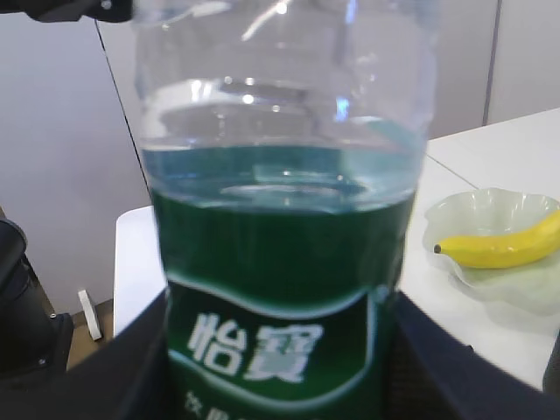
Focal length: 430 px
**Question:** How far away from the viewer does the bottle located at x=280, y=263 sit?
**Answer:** Estimated at 6.8 centimetres.

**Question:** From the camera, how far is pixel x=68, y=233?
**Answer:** Pixel x=68, y=233 sits about 149.8 centimetres away.

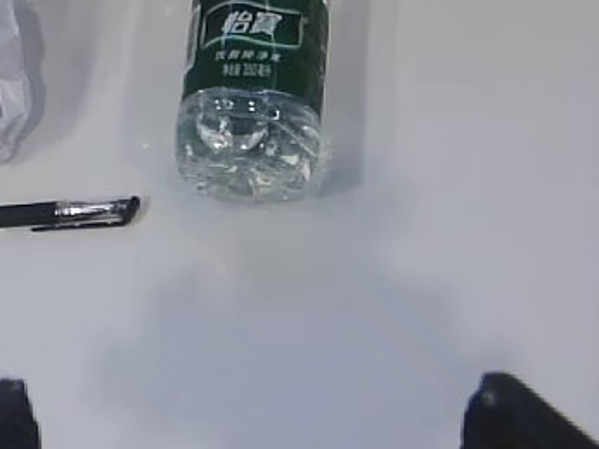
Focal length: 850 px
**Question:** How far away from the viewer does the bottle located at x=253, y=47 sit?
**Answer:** Estimated at 34.0 centimetres.

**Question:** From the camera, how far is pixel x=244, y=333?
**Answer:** Pixel x=244, y=333 sits about 35.9 centimetres away.

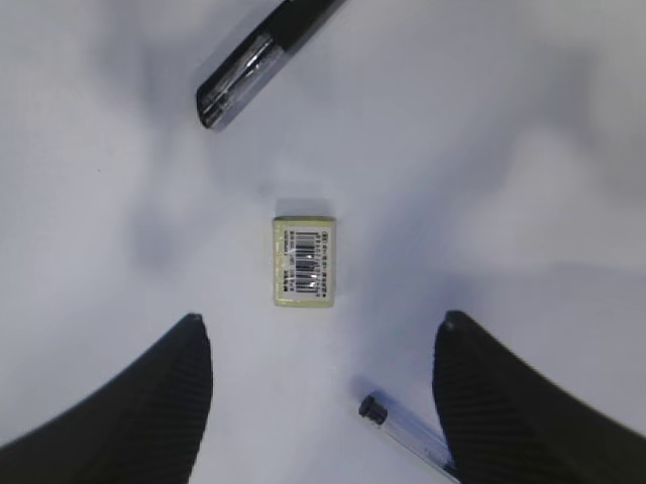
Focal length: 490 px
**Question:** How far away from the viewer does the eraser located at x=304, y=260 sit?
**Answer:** Estimated at 17.4 centimetres.

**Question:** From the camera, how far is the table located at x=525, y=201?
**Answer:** The table located at x=525, y=201 sits about 17.6 centimetres away.

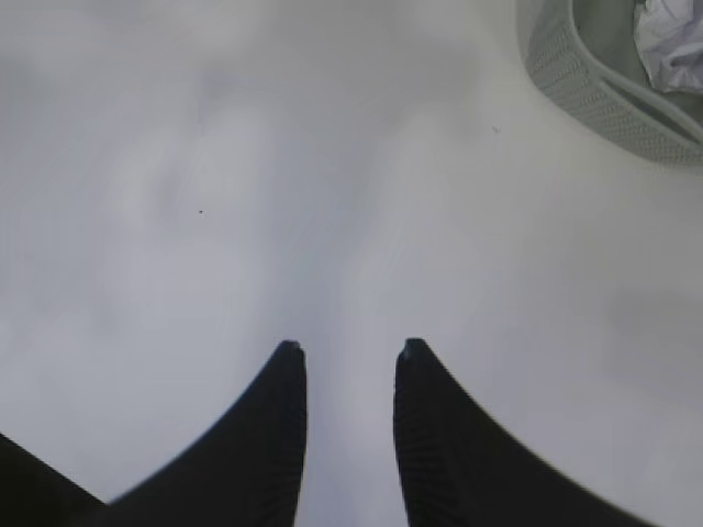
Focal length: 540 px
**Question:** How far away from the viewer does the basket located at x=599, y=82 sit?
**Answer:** Estimated at 27.1 centimetres.

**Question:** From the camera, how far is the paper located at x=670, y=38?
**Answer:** The paper located at x=670, y=38 sits about 33.3 centimetres away.

